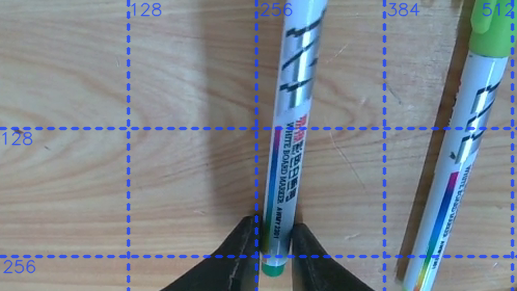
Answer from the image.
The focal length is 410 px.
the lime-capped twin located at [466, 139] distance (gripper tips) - 71 millimetres.
